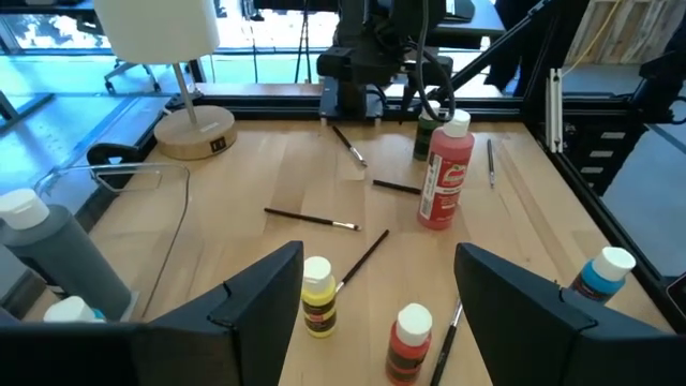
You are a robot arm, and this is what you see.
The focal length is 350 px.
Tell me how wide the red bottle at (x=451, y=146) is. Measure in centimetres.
~4.6 centimetres
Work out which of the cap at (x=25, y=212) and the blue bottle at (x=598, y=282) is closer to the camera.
The cap
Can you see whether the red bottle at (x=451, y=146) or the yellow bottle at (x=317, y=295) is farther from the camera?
The red bottle
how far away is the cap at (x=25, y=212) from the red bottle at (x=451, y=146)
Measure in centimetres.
~40.3 centimetres
